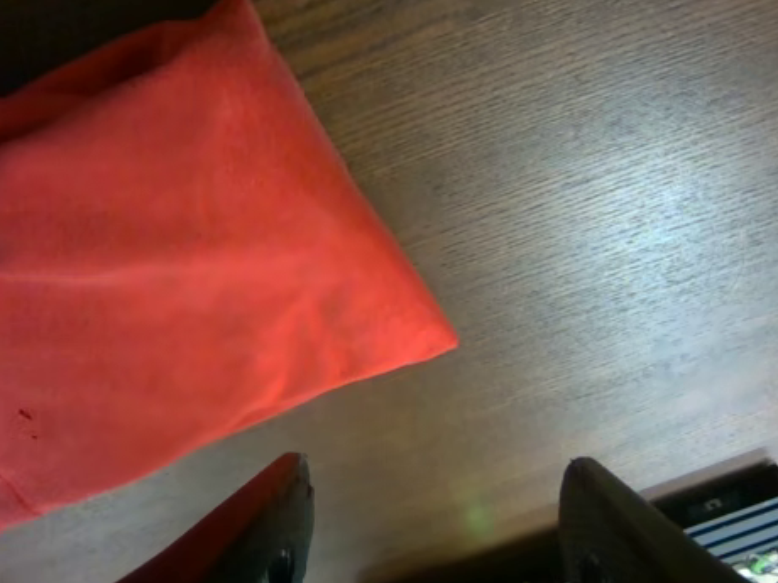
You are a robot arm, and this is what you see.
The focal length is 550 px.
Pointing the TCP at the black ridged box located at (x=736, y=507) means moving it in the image down.
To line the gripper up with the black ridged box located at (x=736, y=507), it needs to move 19.0cm right.
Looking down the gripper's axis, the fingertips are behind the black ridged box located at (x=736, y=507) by 18.4cm.
